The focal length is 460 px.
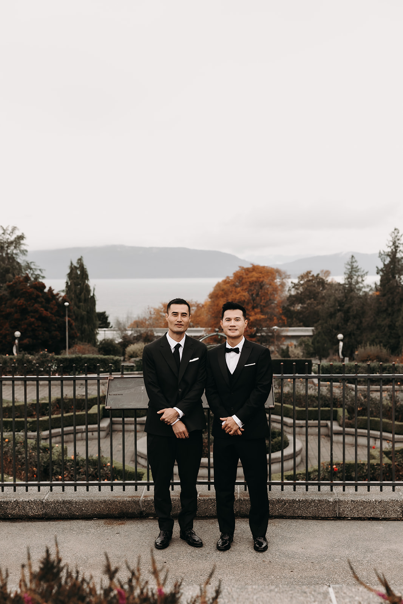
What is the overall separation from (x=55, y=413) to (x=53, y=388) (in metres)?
6.99

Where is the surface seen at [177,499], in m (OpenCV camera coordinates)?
(-0.23, 1.92, 4.43)

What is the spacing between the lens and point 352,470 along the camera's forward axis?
8.71 m

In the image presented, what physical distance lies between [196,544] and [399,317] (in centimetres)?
3806

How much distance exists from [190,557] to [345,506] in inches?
64.6

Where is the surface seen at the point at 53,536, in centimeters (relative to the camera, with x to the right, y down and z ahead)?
(-134, 212, 411)

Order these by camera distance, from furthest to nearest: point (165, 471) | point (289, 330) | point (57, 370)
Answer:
point (289, 330), point (57, 370), point (165, 471)

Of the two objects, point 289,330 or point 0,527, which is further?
point 289,330

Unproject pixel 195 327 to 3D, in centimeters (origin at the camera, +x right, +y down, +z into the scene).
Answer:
(-76, 314, 5691)

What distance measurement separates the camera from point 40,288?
36.1 metres

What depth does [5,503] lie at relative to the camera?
4.46 m

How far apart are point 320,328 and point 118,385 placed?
38.8 meters

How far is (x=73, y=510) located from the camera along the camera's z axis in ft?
14.7

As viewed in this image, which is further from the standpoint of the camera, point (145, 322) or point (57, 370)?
point (145, 322)

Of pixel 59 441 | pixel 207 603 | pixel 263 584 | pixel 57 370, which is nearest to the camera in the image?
pixel 207 603

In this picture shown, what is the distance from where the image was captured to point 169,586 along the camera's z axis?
311cm

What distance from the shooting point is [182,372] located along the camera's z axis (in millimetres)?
3959

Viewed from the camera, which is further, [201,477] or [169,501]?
[201,477]

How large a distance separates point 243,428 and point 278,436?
9239 millimetres

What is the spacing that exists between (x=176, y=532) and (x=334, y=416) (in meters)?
12.1

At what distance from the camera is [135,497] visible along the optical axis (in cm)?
449

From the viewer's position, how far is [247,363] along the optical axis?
388cm

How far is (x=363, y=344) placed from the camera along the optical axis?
37.2 metres
